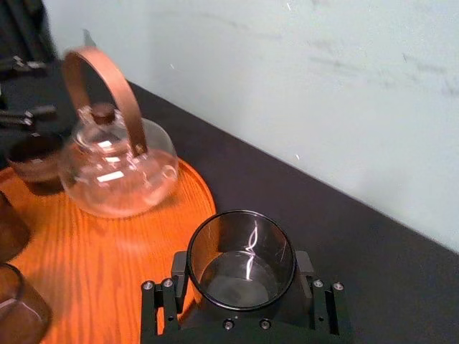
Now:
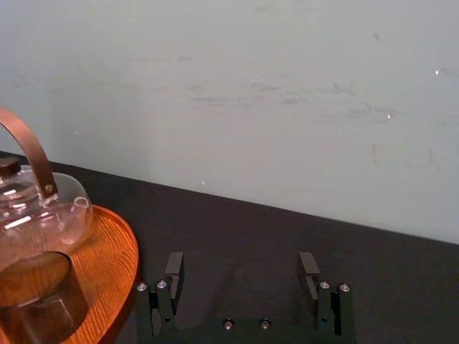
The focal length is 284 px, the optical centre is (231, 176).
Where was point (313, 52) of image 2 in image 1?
out of view
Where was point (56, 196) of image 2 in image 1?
[145, 155]
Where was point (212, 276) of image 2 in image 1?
hidden
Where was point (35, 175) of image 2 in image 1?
[128, 134]
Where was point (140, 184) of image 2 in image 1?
[228, 138]
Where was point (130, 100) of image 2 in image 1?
[235, 44]
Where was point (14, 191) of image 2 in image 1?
[108, 143]
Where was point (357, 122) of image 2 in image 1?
out of view
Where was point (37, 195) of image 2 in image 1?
[128, 152]
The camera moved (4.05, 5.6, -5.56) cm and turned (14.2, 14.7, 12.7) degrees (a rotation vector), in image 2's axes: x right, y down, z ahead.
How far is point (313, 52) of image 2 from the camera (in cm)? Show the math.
Match in image 1: out of view, so can't triangulate
Estimated depth: about 33.5 cm
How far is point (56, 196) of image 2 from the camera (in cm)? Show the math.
Match in image 1: (145, 155)
Lens distortion: small
Corrected for the turn = (145, 155) rotated by (-14.2, -14.7, -12.7) degrees = (59, 259)
Shift in y = 259 - 196 = 63 px
Pixels from centre = 259 - 176 = 83 px
Depth = (focal length * move down - pixels from centre * move ahead) / shift = (284 * 5.6 - 83 * (-5.56)) / 63 = (1590.4 - (-461.48)) / 63 = 2051.88 / 63 = 32.6 cm
